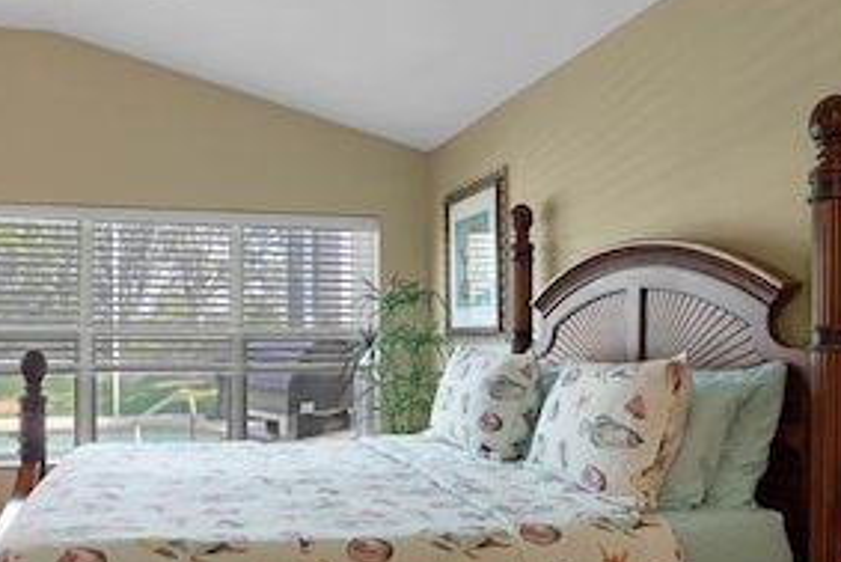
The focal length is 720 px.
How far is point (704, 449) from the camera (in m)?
1.984
